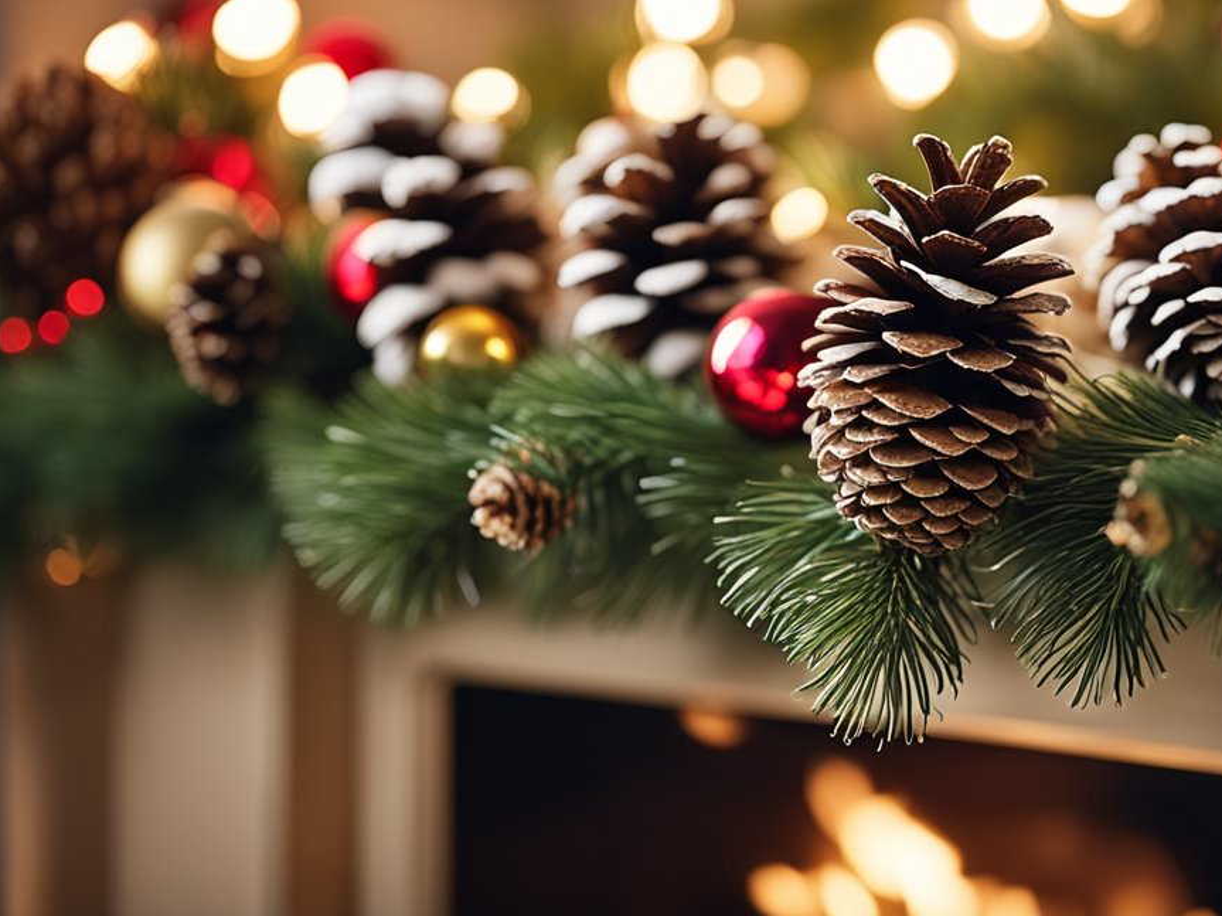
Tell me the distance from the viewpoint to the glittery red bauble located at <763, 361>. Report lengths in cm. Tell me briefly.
Roughly 52.9 centimeters from the viewpoint.
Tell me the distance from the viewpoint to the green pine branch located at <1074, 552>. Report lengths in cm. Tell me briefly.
Roughly 49.5 centimeters from the viewpoint.
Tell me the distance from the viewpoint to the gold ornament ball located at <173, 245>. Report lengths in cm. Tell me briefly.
Roughly 66.9 centimeters from the viewpoint.
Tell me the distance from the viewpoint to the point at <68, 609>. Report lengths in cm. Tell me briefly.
Roughly 78.9 centimeters from the viewpoint.
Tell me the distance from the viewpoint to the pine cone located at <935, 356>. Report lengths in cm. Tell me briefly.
Roughly 47.9 centimeters from the viewpoint.
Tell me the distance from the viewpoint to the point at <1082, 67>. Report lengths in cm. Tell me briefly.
Roughly 78.1 centimeters from the viewpoint.
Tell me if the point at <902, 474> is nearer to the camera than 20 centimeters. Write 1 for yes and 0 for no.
0
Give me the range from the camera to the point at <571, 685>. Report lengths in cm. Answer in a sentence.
It's 70.0 centimeters away.
